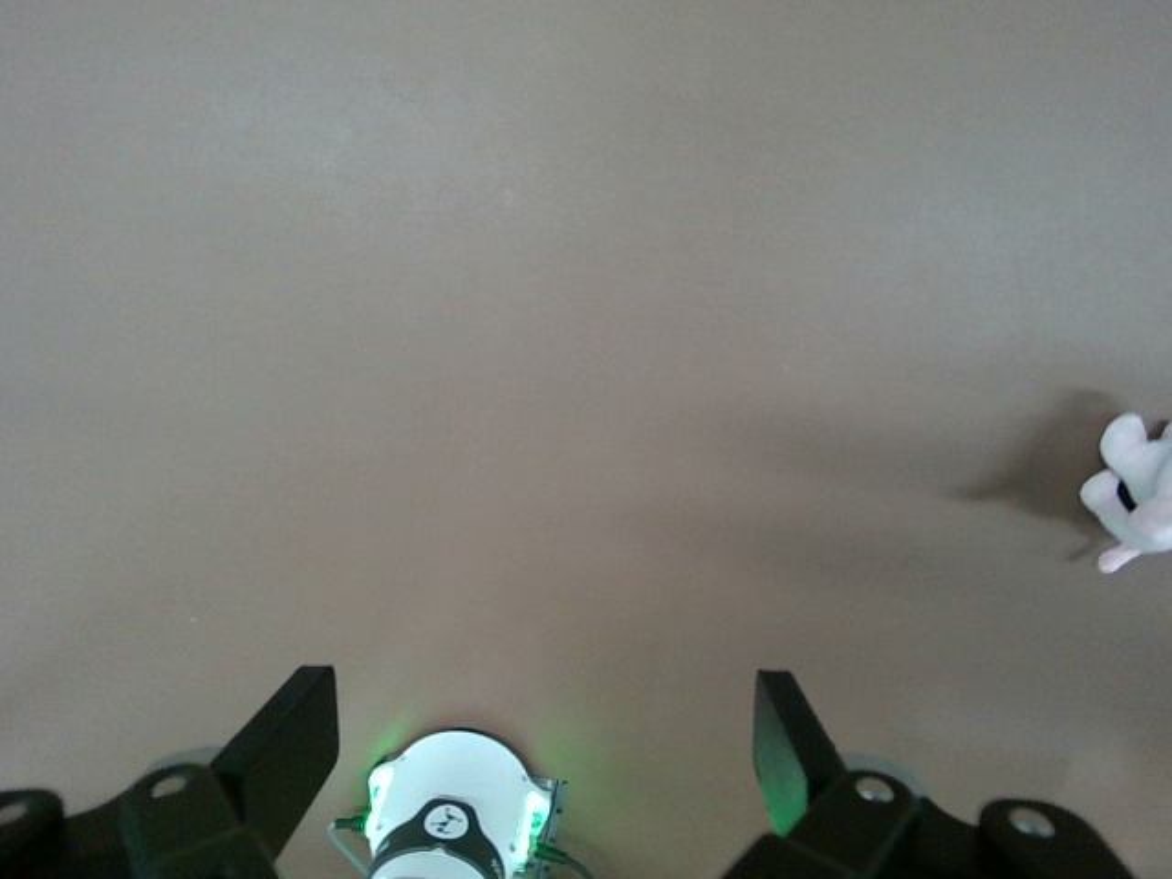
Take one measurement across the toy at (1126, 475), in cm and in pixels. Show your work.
Actual size: about 13.5 cm
Edge pixels: (1126, 414), (1126, 563)
Apparent size = 563 - 414 = 149 px
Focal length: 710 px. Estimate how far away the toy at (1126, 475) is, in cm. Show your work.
Depth = focal length * actual size / apparent size = 710 * 13.5 / 149 = 64.3 cm
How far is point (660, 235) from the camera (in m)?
0.590
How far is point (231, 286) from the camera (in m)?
0.609
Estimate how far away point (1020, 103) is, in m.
0.559
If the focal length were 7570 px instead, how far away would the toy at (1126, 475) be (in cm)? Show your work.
Depth = focal length * actual size / apparent size = 7570 * 13.5 / 149 = 685.9 cm
